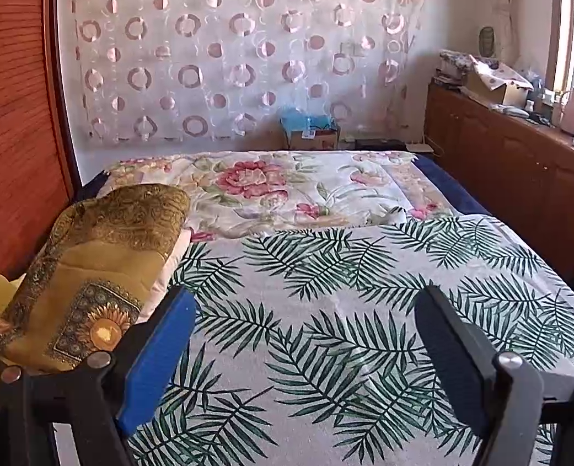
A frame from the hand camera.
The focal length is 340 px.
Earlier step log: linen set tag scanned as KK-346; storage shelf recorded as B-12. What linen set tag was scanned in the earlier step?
The linen set tag was scanned as KK-346.
Hey, which is nearer the camera, the palm-leaf sheet seen at (340,414) or the floral quilt seen at (257,188)?
the palm-leaf sheet
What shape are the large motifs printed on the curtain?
The large motifs on the curtain are ring-shaped.
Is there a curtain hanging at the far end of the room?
Yes, a curtain hangs at the far end of the room.
Which is the far one, the folded golden blanket seen at (103,265) or the cluttered low cabinet seen at (533,166)?
the cluttered low cabinet
Give me the range from the camera to the spot at pixel (342,375).
296 mm
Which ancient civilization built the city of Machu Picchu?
The Inca civilization
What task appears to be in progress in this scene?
Making or tidying a bed
